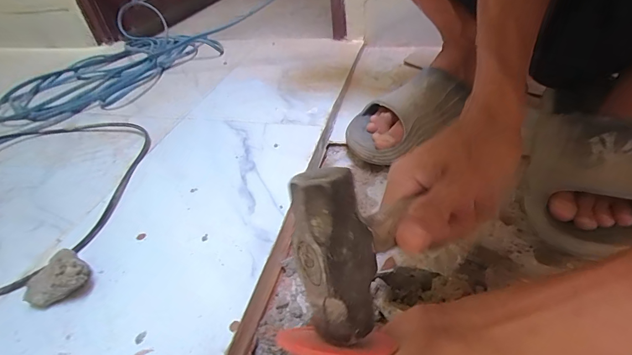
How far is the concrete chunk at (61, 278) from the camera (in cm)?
33.9
